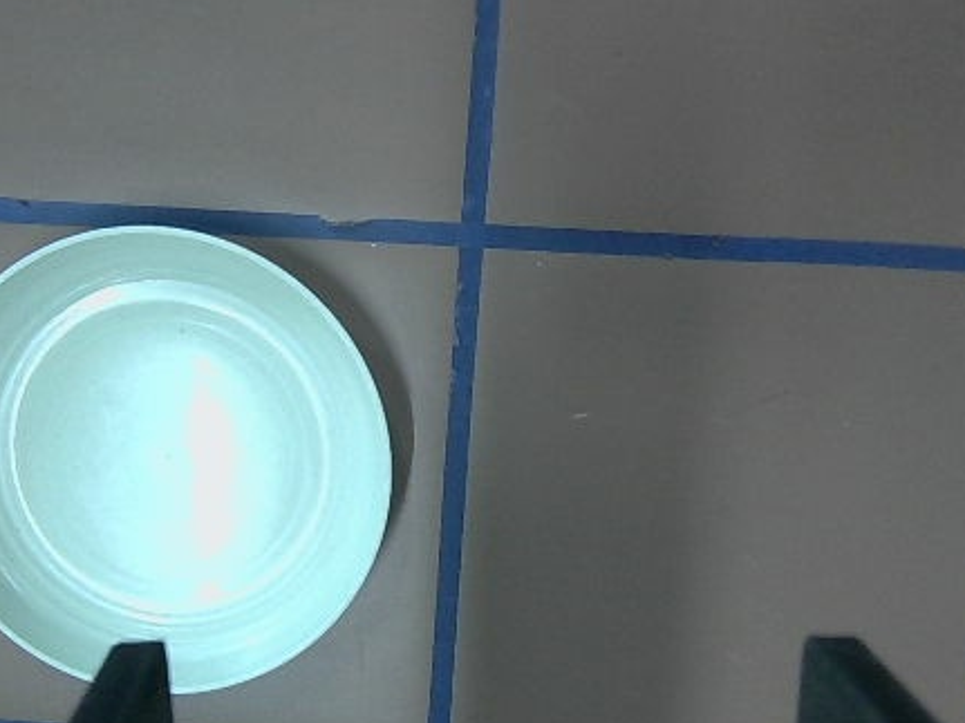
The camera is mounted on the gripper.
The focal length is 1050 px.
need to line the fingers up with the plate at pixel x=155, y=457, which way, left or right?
Left, judging by the image.
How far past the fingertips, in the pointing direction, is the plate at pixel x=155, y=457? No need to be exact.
About 0.28 metres, forward only.
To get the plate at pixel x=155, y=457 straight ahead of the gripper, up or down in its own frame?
Move down.
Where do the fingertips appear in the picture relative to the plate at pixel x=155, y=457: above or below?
The fingertips appear below the plate at pixel x=155, y=457 in the picture.
